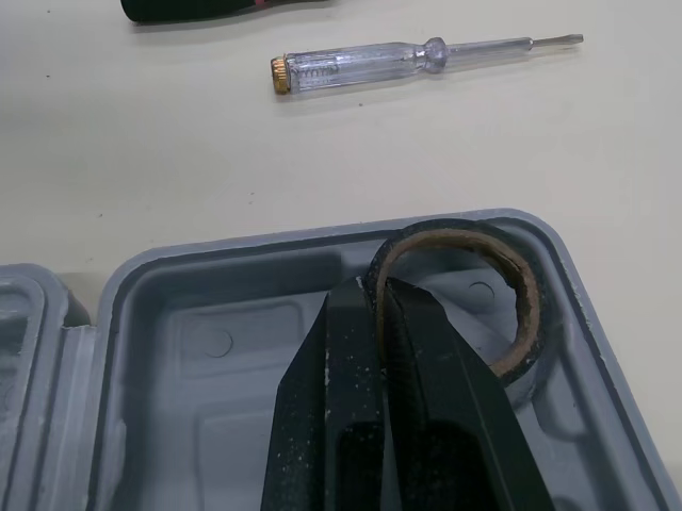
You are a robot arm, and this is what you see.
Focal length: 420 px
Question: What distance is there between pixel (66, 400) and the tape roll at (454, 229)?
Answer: 3.8 in

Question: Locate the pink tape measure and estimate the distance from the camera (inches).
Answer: No pink tape measure in view, so I can't say.

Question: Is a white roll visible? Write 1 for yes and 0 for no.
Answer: 0

